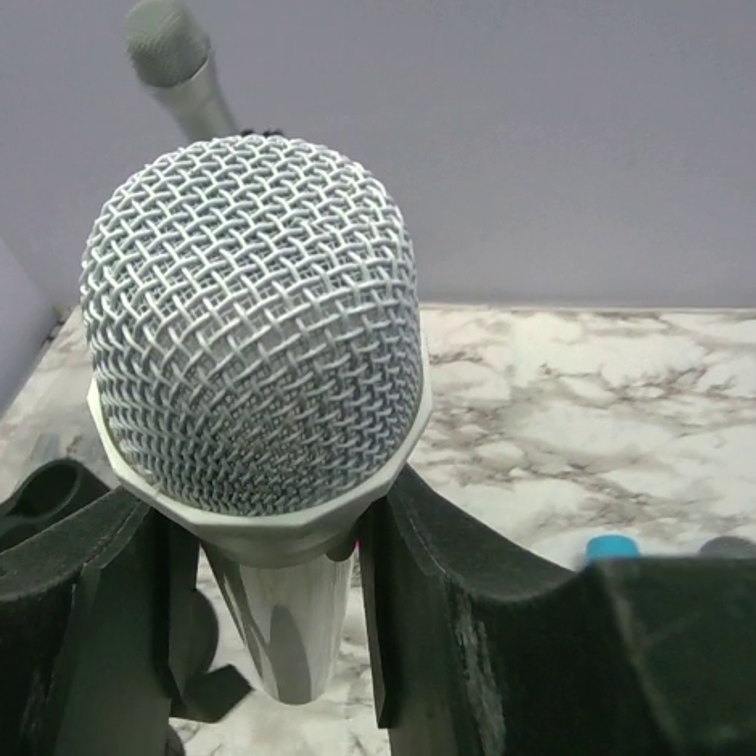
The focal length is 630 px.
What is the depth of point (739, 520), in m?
0.509
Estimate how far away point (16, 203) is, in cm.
80.2
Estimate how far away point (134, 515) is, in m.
0.101
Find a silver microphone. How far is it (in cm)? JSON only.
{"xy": [168, 47], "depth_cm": 34.4}
